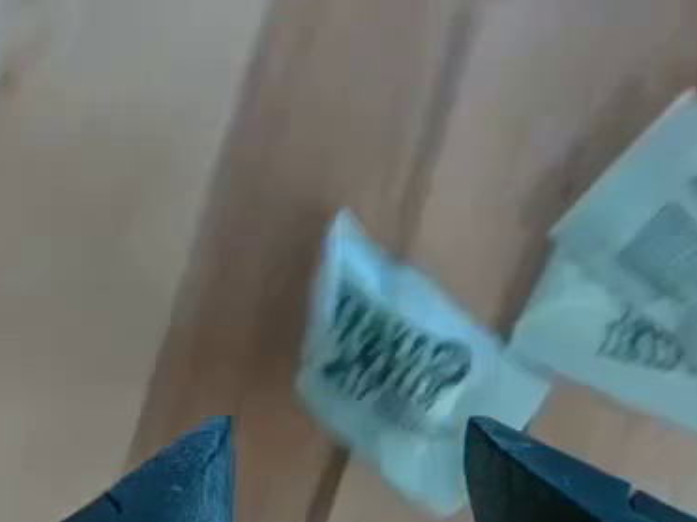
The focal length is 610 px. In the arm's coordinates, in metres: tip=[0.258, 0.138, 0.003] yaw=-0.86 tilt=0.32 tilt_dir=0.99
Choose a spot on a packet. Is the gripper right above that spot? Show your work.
Packet: pixel (400, 378)
Spot straight below the gripper: (357, 425)
Error right in the picture ~ 0.008 m
Error up in the picture ~ 0.010 m
Picture right, in the arm's axes = (cos(yaw), sin(yaw)) = (cos(-0.86), sin(-0.86)) = (0.652, -0.758)
Picture up, in the arm's axes = (-sin(yaw), cos(yaw)) = (0.758, 0.652)
Move = error right * picture right + error up * picture up = 0.008 * (0.652, -0.758) + 0.010 * (0.758, 0.652) = (0.013, 0.000) m
Target = tip + move = (0.258, 0.138) + (0.013, 0.000) = (0.271, 0.138) m
Length of the move = sqrt(0.013**2 + 0.000**2) = 0.013 m
Lined up (within 0.02 m)? 0.013 < 0.02, so yes
